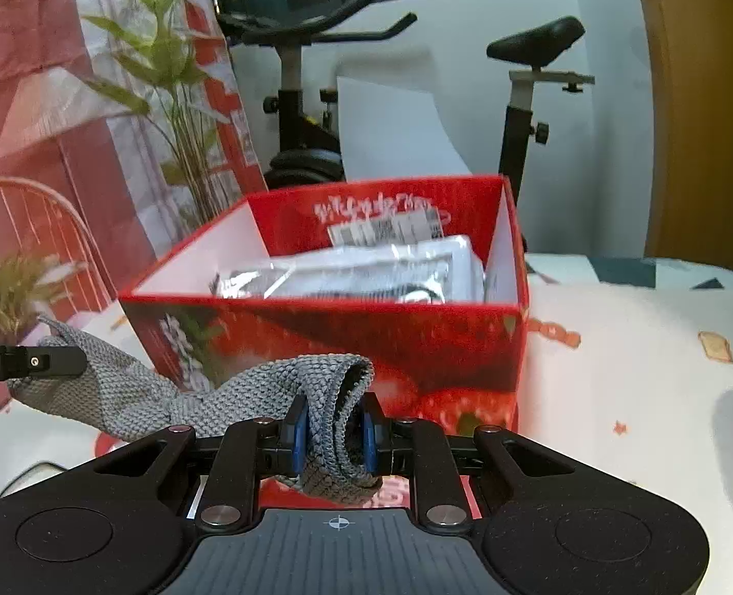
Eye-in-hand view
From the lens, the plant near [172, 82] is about sixty-two centimetres away.
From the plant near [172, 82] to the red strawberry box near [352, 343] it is seventy-three centimetres.
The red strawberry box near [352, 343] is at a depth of twenty-one centimetres.
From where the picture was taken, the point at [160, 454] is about seven centimetres away.
